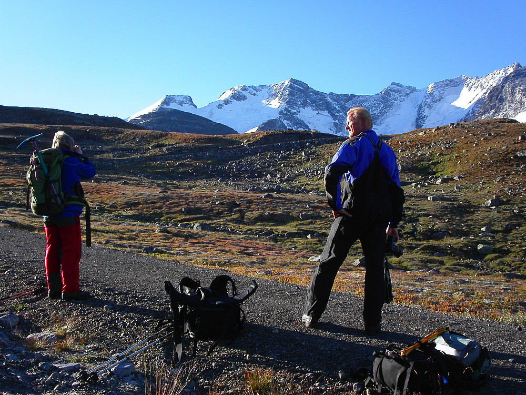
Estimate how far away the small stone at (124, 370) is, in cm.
345.7
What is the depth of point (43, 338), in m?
4.129
